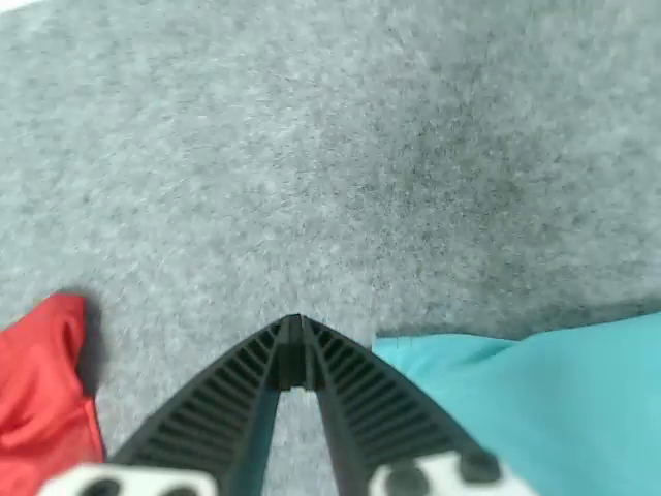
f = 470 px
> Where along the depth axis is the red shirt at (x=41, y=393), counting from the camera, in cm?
22.9 centimetres
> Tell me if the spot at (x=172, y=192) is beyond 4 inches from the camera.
yes
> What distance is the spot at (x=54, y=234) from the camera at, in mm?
260 millimetres
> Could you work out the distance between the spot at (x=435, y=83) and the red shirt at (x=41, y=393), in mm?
248 millimetres
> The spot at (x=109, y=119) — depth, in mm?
260 millimetres
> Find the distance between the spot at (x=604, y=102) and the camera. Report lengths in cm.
22.3 centimetres
